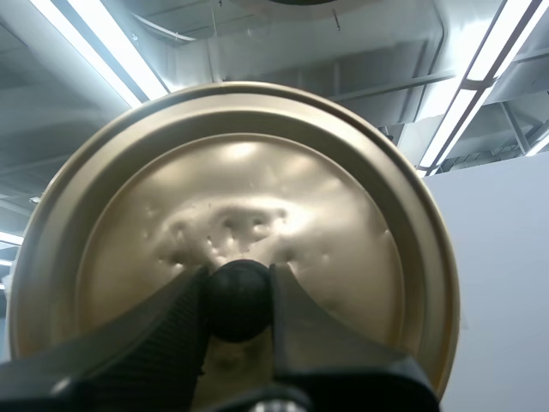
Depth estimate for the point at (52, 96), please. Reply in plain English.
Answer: From where the picture was taken, the point at (52, 96) is about 182.4 cm away.
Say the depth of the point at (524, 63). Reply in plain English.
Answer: Along the camera's viewing axis, the point at (524, 63) is 200.9 cm out.
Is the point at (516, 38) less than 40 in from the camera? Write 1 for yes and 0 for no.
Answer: 0
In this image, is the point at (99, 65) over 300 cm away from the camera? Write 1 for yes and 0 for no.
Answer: 0
